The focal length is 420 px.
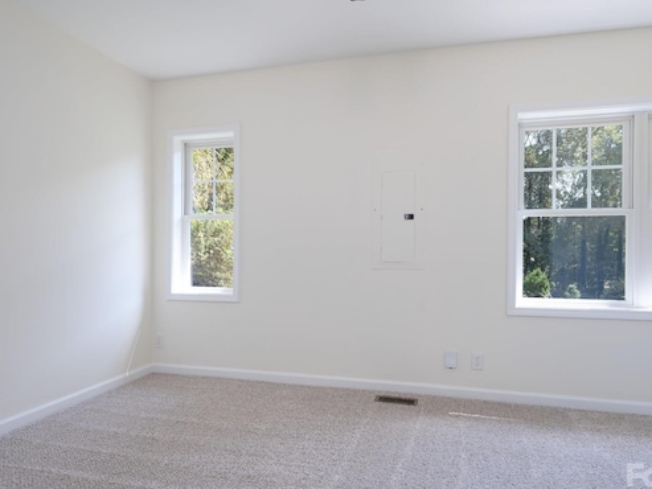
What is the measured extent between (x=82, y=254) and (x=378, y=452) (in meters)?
2.51

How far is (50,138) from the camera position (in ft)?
9.51

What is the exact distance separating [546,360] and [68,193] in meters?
3.63

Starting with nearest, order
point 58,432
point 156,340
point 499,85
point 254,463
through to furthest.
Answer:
point 254,463
point 58,432
point 499,85
point 156,340

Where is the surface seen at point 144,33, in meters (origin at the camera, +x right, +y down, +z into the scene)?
(-1.27, -1.48, 3.03)

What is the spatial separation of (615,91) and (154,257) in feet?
12.7

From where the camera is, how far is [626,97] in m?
2.83

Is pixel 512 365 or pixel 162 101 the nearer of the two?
pixel 512 365

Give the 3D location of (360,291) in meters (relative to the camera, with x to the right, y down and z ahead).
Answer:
(0.28, 0.38, 3.33)

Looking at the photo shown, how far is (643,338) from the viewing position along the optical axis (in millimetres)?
2773

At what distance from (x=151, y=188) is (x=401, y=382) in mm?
2763

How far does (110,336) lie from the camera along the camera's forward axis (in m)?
3.39

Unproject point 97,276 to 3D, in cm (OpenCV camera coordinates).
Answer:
(-176, 25, 327)

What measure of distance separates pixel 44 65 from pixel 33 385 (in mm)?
2105

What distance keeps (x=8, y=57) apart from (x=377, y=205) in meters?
2.56

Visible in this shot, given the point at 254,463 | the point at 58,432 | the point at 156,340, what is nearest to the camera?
the point at 254,463

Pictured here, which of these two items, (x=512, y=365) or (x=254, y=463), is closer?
(x=254, y=463)

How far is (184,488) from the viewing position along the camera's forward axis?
193cm

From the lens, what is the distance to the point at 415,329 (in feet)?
10.5

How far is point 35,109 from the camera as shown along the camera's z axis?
280 cm

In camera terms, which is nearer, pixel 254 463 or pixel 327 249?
pixel 254 463

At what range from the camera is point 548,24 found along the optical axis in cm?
280

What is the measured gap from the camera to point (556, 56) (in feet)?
9.72
